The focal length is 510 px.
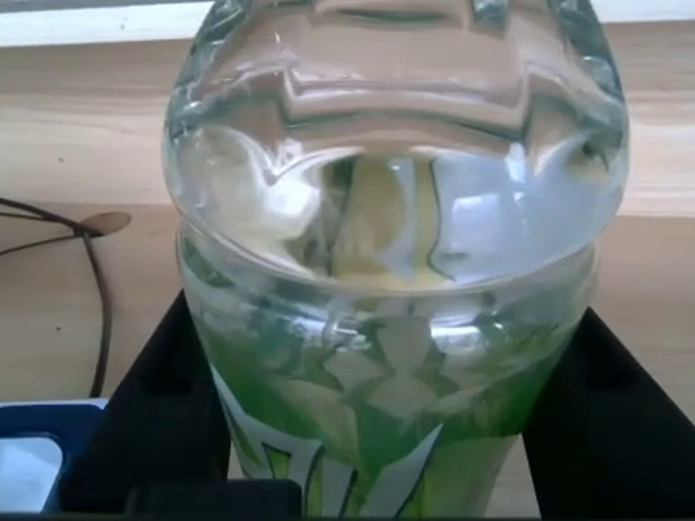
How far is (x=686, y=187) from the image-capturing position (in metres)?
0.403

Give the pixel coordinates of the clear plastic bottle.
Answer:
(380, 245)

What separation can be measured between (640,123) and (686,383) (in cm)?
20.0

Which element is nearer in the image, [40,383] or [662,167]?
[40,383]

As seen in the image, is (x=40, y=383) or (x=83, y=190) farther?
(x=83, y=190)

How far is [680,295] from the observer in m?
0.333

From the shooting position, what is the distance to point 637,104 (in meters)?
0.374

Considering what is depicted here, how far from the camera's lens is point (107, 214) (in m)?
0.473

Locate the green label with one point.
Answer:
[350,446]

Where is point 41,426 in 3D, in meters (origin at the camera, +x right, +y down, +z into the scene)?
(-0.104, 0.056, 0.171)

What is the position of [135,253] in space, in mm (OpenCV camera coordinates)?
(-173, -6, 412)

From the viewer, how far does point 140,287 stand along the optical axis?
0.371 meters

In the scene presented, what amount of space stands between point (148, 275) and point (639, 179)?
384 millimetres

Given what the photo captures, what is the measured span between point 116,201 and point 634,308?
0.442 meters

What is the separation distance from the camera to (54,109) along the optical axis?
44.7cm

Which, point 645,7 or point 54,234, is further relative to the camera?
point 54,234

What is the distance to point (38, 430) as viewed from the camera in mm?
169

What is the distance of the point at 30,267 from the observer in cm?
40.3

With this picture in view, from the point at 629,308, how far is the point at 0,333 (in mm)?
408
